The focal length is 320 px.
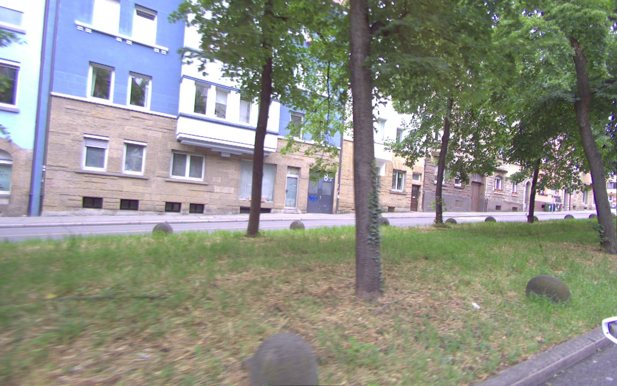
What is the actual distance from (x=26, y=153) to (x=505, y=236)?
18.5 meters

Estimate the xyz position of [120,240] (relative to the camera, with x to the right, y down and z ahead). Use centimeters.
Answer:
(-380, 86, 629)

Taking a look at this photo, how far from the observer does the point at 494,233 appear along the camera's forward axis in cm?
999

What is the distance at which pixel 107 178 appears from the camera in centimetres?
1511

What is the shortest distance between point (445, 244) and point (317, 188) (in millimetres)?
14886

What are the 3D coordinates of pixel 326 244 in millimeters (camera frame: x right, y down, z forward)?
(346, 1017, 6844)

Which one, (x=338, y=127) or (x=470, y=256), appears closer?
(x=470, y=256)

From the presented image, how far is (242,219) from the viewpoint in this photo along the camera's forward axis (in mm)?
15820

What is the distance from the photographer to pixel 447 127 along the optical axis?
42.5ft

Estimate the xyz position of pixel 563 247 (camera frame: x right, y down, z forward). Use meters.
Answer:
(6.17, 1.22, 7.71)

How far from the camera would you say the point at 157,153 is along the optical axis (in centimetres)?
1620

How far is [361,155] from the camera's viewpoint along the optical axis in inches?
154

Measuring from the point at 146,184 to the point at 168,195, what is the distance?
1138 millimetres

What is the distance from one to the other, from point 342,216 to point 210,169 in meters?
8.03

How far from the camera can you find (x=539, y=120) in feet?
32.7

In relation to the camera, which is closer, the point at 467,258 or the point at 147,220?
the point at 467,258

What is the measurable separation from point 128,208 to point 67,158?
3.28m

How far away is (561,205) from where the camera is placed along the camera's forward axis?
39.9 metres

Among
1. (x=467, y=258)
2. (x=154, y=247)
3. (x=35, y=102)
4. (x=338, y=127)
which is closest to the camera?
(x=154, y=247)

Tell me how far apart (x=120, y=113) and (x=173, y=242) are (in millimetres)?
12023

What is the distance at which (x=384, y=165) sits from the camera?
24135 mm

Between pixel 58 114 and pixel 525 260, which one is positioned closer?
pixel 525 260

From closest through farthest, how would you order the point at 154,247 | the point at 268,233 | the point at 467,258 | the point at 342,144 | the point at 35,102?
the point at 154,247 → the point at 467,258 → the point at 268,233 → the point at 35,102 → the point at 342,144
